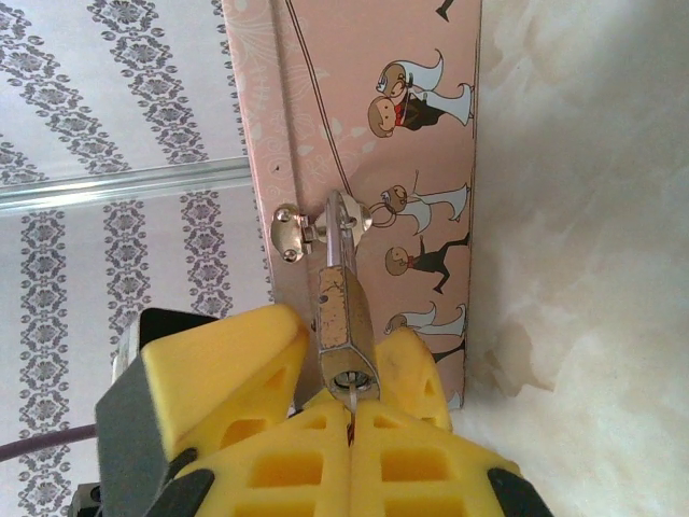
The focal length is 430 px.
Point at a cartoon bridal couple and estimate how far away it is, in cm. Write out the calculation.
Location: (410, 105)
Opposite edges: (414, 63), (424, 125)
Size in pixels = sqrt((424 - 414)^2 + (125 - 63)^2) = 63 px
Physical size: about 2.0 cm
Distance = focal length * physical size / size in pixels = 430 * 2.0 / 63 = 13.7 cm
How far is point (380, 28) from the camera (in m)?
0.132
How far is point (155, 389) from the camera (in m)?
0.093
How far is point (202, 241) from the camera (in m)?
0.767
